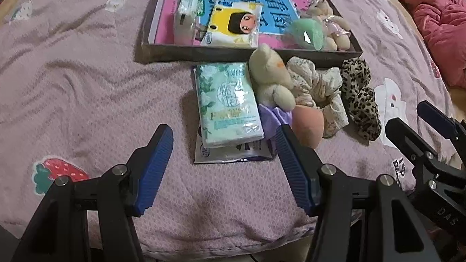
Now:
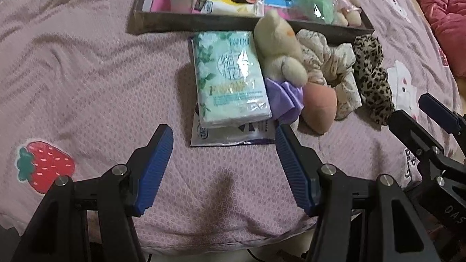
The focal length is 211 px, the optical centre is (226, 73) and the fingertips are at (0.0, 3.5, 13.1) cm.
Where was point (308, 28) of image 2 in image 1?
[298, 55]
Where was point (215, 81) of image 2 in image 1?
[215, 108]
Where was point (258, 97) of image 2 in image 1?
[252, 121]
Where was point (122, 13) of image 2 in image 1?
[129, 42]
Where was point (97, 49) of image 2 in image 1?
[108, 77]
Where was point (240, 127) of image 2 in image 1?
[237, 147]
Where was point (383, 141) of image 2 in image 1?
[370, 155]
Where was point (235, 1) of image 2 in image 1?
[232, 32]
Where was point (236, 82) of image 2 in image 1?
[233, 109]
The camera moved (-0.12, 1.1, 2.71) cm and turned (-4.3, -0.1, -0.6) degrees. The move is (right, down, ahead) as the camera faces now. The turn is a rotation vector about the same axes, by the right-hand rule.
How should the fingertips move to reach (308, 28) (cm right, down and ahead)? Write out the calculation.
Same point in image 1: (298, 55)
Lens distortion: too large to triangulate
Depth ≈ 22.2 cm
Right of the camera ≈ 9.3 cm
Down from the camera ≈ -5.2 cm
Offset = (right, down, depth) - fingertips = (9.3, -5.2, 22.2) - (0.0, 3.5, 13.1) = (9.3, -8.7, 9.1) cm
Between the fingers? no
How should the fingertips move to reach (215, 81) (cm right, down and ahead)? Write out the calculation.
Same point in image 1: (215, 108)
Lens distortion: small
With the camera's turn undone = (215, 108) rotated by (4.3, 0.1, 0.6) degrees = (215, 92)
Parallax in y = 92 - 81 = 11 px
Pixels from centre = 92 - 73 = 19 px
Depth = (focal length * move down - pixels from centre * move ahead) / parallax = (211 * 1.1 - 19 * 2.71) / 11 = (232.1 - 51.49) / 11 = 180.61 / 11 = 16.4 cm
Right of the camera = (x - centre x) * depth / focal length = (215 - 226) * 16.4 / 211 = -0.9 cm
Down from the camera = (y - centre y) * depth / focal length = (81 - 73) * 16.4 / 211 = 0.6 cm
Offset = (right, down, depth) - fingertips = (-0.9, 0.6, 16.4) - (0.0, 3.5, 13.1) = (-0.9, -2.9, 3.3) cm
Between the fingers? no
